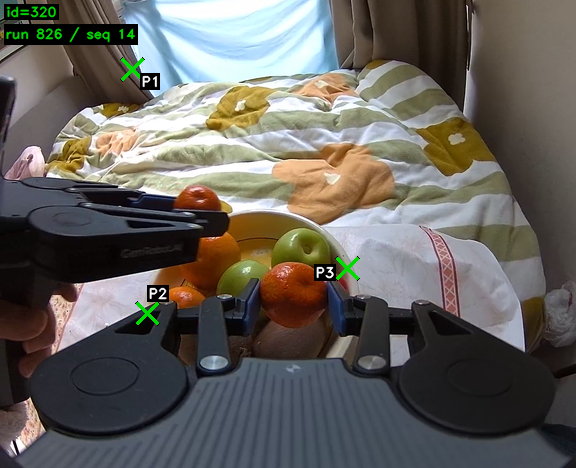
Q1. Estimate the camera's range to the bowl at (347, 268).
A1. 0.224 meters.

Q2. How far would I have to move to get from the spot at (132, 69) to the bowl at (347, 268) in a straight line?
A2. 1.664 meters.

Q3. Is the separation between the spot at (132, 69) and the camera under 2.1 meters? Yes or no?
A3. Yes.

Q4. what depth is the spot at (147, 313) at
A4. 0.079 meters.

